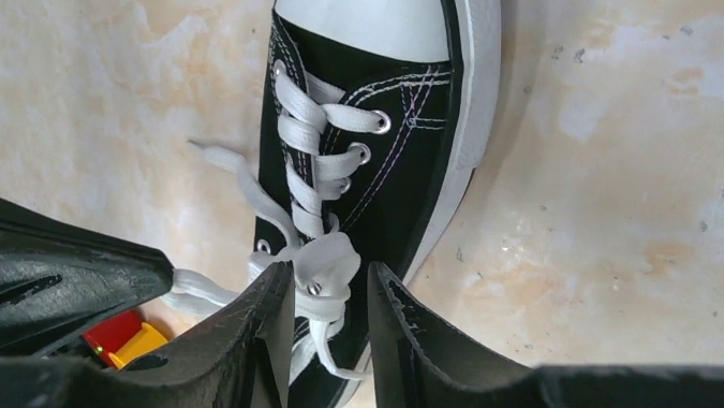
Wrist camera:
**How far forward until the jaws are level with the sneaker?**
Approx. 5.2 cm.

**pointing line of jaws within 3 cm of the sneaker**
No

